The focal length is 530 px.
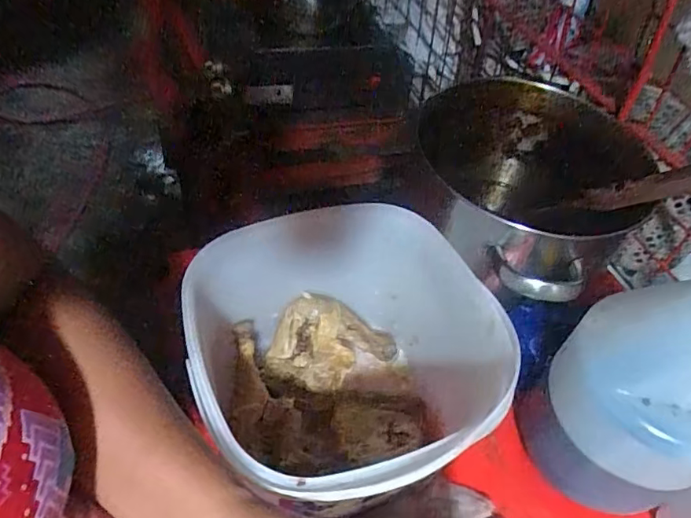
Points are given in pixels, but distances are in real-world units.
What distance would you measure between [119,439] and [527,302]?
1.238 ft

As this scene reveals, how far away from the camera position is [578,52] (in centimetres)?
85.1

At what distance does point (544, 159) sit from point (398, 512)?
0.454m

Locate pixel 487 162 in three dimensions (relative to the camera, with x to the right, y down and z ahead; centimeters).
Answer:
(18.4, -12.5, 68.8)

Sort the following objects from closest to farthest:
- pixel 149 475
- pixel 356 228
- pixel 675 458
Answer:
1. pixel 149 475
2. pixel 675 458
3. pixel 356 228

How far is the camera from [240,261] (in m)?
0.456

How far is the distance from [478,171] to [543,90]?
0.135 m

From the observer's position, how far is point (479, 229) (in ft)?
1.568

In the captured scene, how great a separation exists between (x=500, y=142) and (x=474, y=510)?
16.91 inches

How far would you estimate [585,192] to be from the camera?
25.25 inches

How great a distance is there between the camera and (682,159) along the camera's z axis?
0.572 metres

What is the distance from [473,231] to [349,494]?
0.268 m

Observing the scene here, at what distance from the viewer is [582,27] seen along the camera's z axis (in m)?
0.897

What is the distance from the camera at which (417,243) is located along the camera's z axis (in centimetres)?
46.3

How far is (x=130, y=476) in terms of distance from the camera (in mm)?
277

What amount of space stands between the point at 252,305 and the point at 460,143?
352 mm

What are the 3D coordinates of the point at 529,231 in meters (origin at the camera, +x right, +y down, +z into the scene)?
(0.158, -0.024, 0.454)

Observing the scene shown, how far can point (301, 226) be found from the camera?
0.448 m

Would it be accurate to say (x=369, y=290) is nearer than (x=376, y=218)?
No

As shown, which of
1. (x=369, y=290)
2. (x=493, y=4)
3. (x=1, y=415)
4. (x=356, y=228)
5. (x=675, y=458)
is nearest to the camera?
(x=1, y=415)

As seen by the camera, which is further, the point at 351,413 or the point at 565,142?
the point at 565,142

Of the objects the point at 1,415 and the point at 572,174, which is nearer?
the point at 1,415

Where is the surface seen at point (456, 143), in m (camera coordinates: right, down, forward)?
(0.143, -0.148, 0.684)
